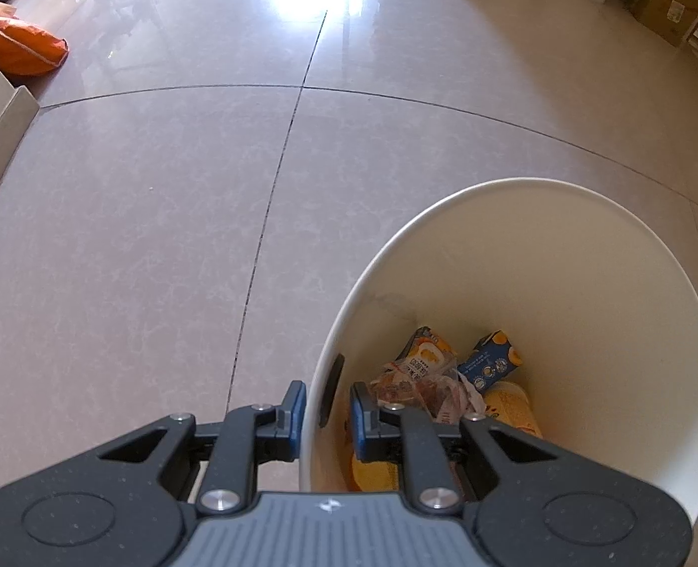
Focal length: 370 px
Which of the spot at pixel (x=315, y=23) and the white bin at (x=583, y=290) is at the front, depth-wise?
the white bin at (x=583, y=290)
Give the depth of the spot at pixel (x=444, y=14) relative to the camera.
56.6 centimetres
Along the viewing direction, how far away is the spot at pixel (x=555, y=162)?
46.9 centimetres
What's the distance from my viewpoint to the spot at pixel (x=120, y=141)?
45.4 centimetres
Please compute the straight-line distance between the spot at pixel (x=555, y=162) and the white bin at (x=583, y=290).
34.0 centimetres
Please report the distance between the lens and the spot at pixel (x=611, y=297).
19.6 centimetres
